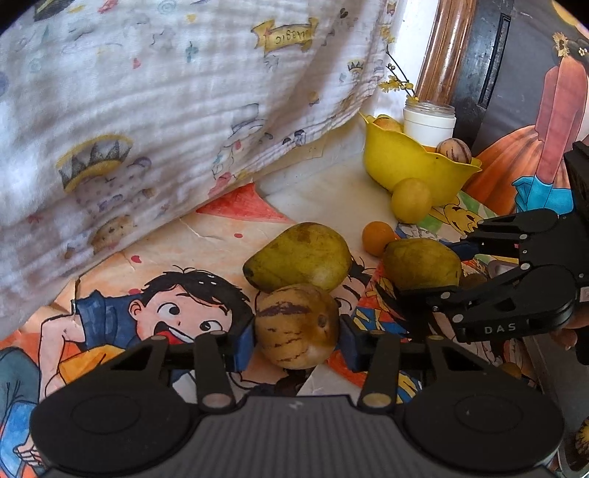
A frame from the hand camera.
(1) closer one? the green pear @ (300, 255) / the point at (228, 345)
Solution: The point at (228, 345)
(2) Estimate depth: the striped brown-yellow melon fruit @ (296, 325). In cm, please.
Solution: 12.5 centimetres
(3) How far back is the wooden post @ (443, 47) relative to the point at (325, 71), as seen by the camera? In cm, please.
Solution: 11.5 centimetres
